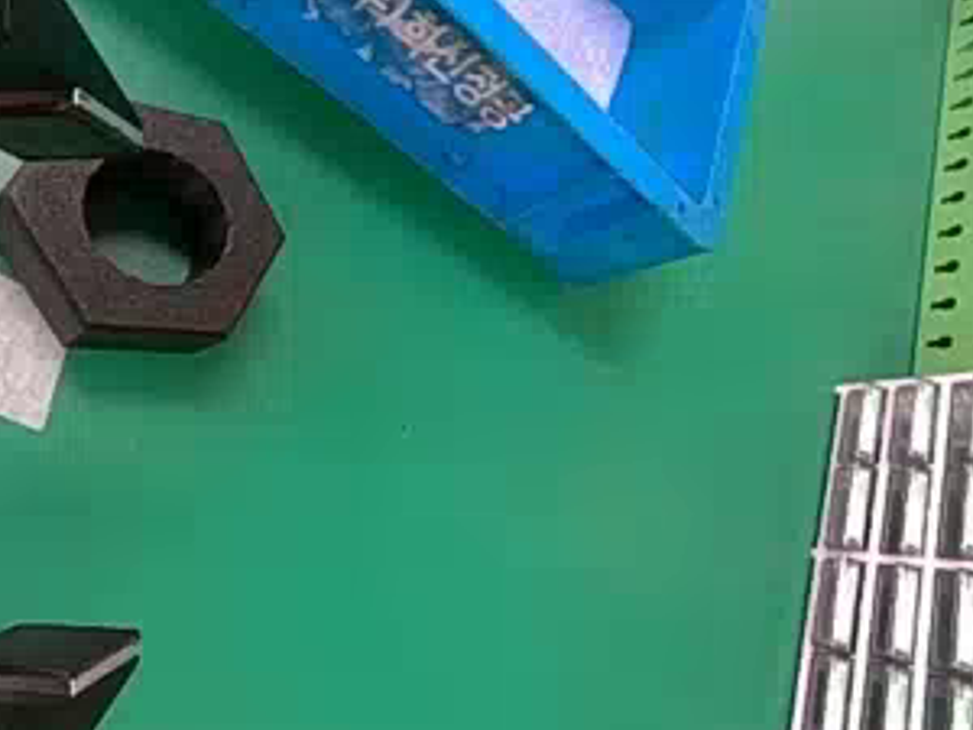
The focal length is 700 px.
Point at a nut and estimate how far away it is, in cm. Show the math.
Location: (105, 309)
Edge pixels: (34, 297), (254, 185)
Size in pixels = sqrt((254 - 34)**2 + (297 - 185)**2) = 247 px
Physical size ~ 8.9 cm
Distance = focal length * physical size / size in pixels = 700 * 8.9 / 247 = 25.2 cm
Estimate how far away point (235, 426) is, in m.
0.314
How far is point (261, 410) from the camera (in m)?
0.322
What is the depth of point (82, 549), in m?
0.273
